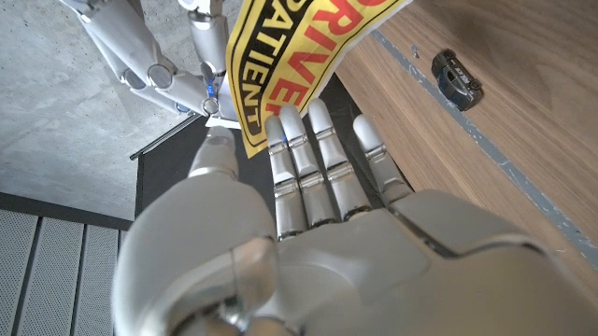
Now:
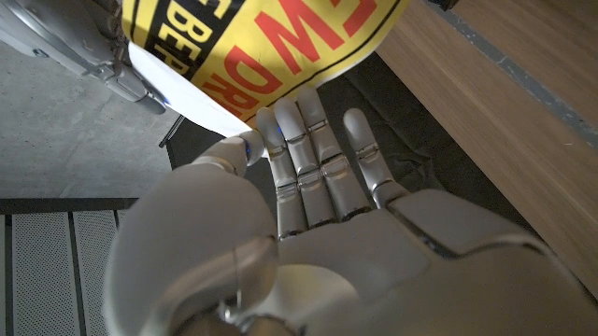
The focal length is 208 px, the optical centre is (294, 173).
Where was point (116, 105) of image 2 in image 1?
[99, 103]
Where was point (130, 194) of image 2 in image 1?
[69, 202]
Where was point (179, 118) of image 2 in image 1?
[164, 135]
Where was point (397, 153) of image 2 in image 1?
hidden
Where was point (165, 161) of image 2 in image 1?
[129, 176]
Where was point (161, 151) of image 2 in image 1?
[128, 164]
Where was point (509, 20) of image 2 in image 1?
[518, 132]
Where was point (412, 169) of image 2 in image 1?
hidden
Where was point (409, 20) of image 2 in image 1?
[417, 111]
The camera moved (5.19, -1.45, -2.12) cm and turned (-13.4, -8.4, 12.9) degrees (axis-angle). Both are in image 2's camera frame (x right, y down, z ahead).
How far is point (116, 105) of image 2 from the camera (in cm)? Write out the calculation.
Match in image 1: (99, 103)
Lens distortion: small
Without the rotation = (99, 103) rotated by (13.4, 8.4, -12.9) degrees = (122, 99)
Disparity in x = 122 - 116 = 6 px, too small to triangulate
Depth by eye: about 87.4 cm
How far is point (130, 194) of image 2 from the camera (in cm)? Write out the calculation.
Match in image 1: (69, 202)
Lens distortion: small
Without the rotation = (69, 202) rotated by (13.4, 8.4, -12.9) degrees = (136, 192)
Disparity in x = 136 - 130 = 6 px, too small to triangulate
Depth by eye: about 134.5 cm
